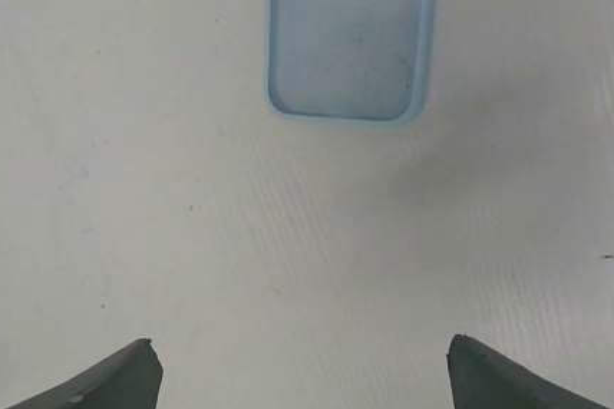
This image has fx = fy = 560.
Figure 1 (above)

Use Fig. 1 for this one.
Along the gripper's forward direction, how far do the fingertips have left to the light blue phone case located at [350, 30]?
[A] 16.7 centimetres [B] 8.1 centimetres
A
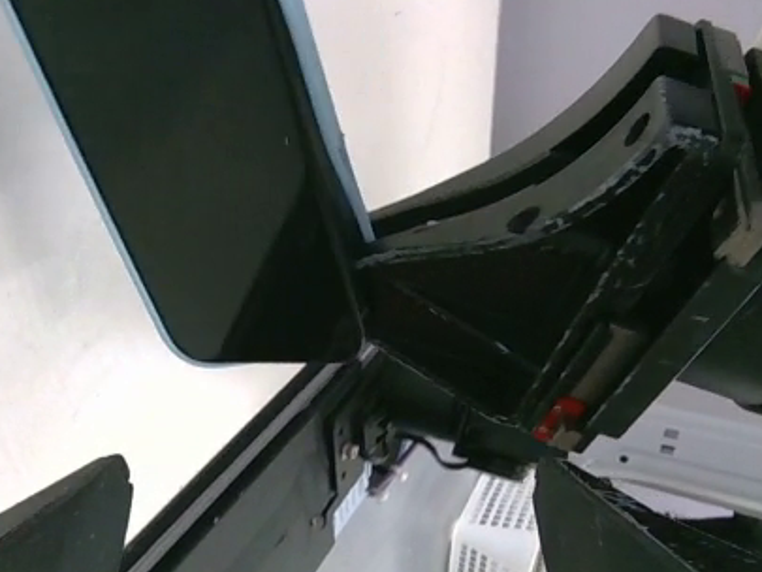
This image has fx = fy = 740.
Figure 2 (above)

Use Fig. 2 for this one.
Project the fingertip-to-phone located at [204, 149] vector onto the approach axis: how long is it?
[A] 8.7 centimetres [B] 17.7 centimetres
A
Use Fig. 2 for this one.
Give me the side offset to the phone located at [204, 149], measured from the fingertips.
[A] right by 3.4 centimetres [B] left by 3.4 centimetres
B
